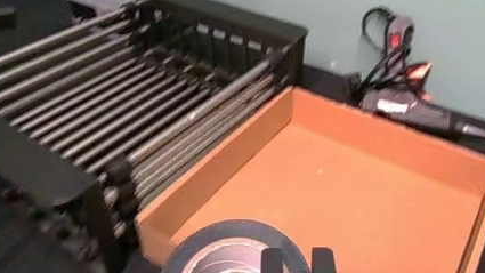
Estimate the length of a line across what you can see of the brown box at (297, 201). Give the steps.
True span: about 20.2 cm
Opposite edges: (196, 164), (476, 267)
Span in the image = sqrt((476 - 196)^2 + (267 - 164)^2) = 298 px
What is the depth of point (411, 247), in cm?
33.0
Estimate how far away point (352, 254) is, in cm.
32.3
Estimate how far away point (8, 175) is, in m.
0.257
